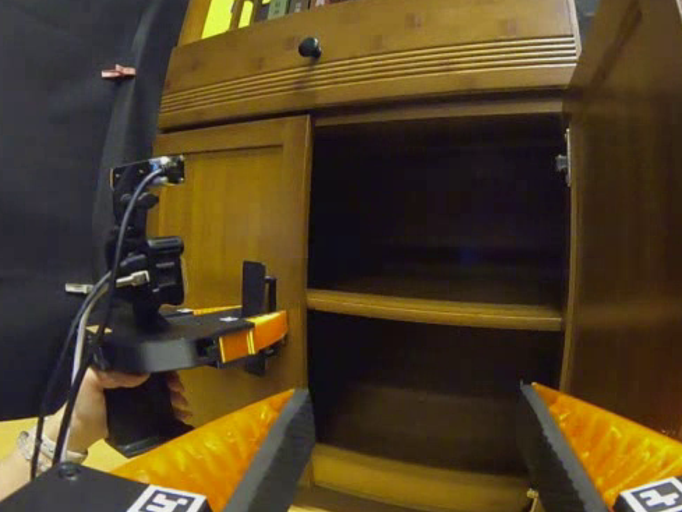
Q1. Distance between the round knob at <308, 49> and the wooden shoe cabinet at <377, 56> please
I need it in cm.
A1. approx 8 centimetres

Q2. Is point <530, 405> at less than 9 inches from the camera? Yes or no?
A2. Yes.

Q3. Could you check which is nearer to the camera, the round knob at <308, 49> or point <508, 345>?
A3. The round knob at <308, 49> is closer.

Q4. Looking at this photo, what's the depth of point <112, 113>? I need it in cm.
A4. It's about 115 centimetres away.

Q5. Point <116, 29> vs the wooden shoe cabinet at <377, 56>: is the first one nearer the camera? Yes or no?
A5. No.

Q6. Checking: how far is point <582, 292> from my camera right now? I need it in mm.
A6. I'd say 284 millimetres.

